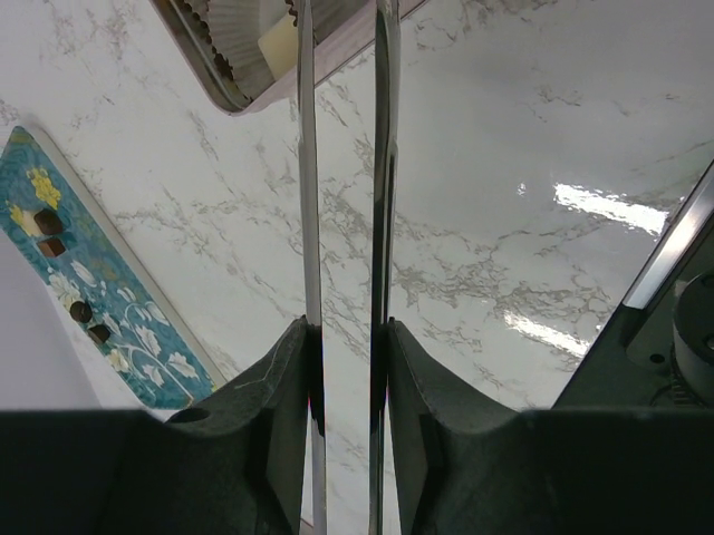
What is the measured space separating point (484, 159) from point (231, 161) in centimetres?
18.7

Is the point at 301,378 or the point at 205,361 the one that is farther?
the point at 205,361

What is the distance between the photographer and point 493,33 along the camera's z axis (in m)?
0.20

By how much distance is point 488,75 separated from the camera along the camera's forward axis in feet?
0.67

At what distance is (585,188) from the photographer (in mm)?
209

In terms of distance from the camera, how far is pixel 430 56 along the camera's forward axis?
21.4 cm

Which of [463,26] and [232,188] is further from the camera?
[232,188]

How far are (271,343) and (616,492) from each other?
0.41 m

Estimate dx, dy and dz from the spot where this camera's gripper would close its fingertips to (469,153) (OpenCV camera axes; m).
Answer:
(0.062, -0.082, 0.080)

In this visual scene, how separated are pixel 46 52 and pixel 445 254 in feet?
1.24

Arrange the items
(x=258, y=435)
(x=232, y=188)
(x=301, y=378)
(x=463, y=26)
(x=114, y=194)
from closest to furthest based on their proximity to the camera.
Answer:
(x=258, y=435)
(x=301, y=378)
(x=463, y=26)
(x=232, y=188)
(x=114, y=194)

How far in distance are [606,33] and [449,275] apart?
149 mm

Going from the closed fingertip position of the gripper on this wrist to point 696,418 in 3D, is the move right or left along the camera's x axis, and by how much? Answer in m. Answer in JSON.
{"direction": "right", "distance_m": 0.029}

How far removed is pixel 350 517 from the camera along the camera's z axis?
545 millimetres

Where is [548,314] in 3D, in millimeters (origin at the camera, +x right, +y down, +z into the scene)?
(113, 27, 255)

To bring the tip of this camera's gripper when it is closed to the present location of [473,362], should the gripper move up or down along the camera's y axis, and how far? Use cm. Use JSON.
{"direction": "down", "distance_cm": 4.5}

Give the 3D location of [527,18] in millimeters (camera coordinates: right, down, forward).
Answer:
(74, -108, 186)

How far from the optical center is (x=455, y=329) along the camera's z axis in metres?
0.30

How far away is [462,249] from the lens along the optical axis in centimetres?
26.2

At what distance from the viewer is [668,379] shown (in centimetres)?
22.6

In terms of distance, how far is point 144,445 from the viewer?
0.115ft

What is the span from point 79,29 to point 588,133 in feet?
1.21

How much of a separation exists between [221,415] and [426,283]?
8.96 inches

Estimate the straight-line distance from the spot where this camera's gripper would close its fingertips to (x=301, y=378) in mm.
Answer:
53

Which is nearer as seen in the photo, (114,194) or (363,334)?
(363,334)

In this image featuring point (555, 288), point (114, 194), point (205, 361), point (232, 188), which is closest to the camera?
point (555, 288)

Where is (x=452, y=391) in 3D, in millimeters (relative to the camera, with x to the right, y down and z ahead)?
(19, 24, 85)
